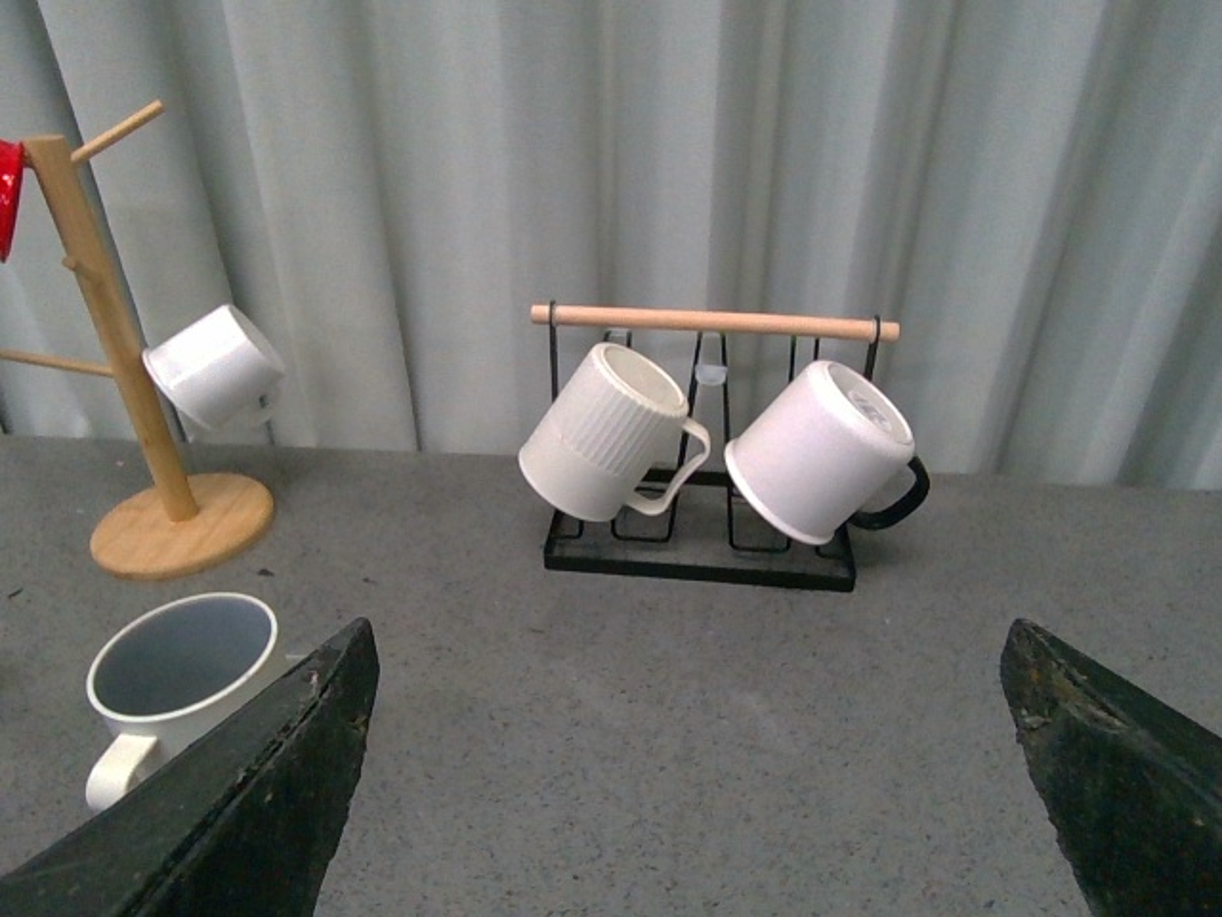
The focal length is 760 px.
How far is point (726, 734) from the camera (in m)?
0.432
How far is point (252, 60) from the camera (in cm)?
52.3
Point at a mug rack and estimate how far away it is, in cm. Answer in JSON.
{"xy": [711, 535], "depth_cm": 59.3}
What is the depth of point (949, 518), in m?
0.620
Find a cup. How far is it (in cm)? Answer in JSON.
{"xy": [617, 415], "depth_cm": 47.4}
